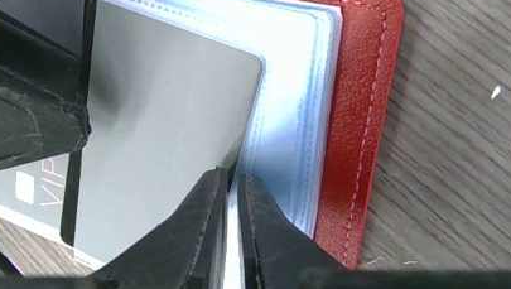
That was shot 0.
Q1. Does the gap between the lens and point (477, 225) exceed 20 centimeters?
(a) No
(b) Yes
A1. (a) No

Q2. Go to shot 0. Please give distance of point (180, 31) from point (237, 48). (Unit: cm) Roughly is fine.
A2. 2 centimeters

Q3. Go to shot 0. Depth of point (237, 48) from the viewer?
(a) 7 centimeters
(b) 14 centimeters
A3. (b) 14 centimeters

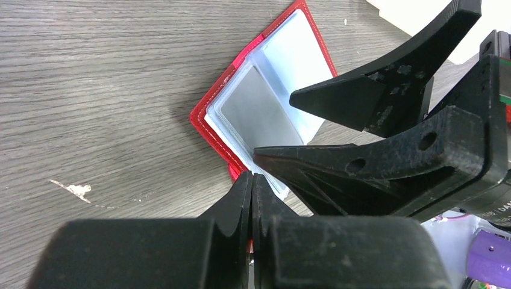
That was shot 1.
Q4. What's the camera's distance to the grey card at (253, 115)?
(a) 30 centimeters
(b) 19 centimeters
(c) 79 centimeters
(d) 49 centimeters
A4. (b) 19 centimeters

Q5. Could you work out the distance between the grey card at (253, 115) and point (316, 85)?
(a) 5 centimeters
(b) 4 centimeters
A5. (a) 5 centimeters

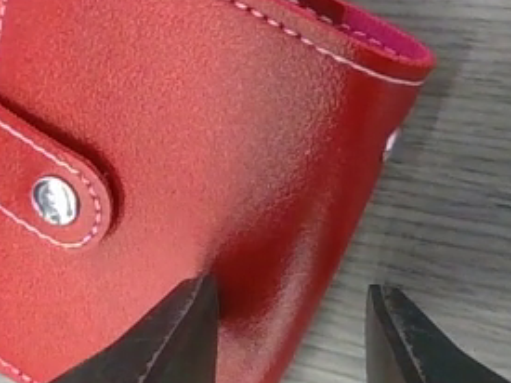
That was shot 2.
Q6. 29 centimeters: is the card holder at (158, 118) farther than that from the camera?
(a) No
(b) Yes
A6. (a) No

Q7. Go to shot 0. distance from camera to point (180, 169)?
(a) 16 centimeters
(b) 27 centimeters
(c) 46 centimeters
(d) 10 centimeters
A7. (a) 16 centimeters

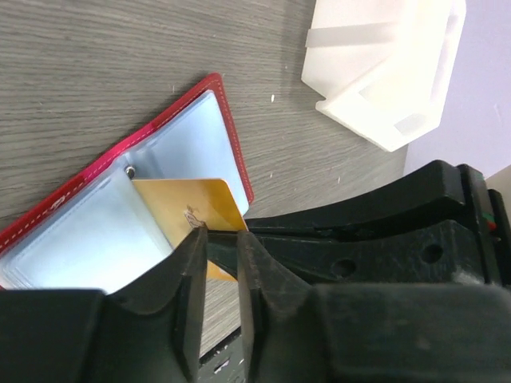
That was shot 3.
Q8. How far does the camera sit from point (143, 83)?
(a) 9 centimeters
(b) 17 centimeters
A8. (b) 17 centimeters

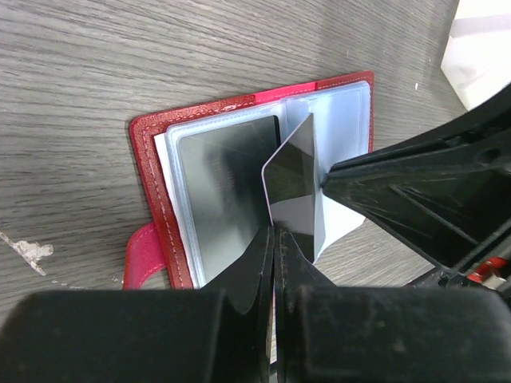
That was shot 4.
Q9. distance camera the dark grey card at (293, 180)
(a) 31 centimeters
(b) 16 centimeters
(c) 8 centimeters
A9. (b) 16 centimeters

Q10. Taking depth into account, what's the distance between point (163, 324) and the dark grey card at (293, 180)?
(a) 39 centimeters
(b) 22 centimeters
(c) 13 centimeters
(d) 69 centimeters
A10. (c) 13 centimeters

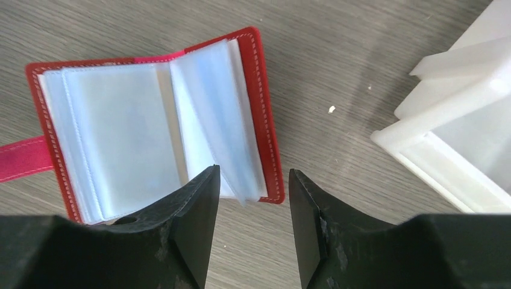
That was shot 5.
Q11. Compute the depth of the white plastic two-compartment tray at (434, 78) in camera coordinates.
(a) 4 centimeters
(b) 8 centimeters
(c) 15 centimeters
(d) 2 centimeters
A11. (c) 15 centimeters

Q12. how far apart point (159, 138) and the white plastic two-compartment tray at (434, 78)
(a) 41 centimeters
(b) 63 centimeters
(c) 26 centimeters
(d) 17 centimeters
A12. (d) 17 centimeters

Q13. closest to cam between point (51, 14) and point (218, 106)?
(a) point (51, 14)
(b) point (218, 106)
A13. (b) point (218, 106)

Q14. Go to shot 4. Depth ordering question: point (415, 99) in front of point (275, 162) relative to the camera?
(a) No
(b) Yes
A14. (a) No

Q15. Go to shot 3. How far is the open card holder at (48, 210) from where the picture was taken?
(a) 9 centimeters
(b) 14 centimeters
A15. (b) 14 centimeters

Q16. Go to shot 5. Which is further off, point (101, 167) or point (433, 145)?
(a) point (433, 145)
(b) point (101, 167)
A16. (b) point (101, 167)

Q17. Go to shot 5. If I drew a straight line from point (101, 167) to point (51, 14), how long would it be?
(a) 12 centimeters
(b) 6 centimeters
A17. (a) 12 centimeters

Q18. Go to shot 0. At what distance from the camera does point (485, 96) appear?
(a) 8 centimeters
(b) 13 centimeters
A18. (b) 13 centimeters

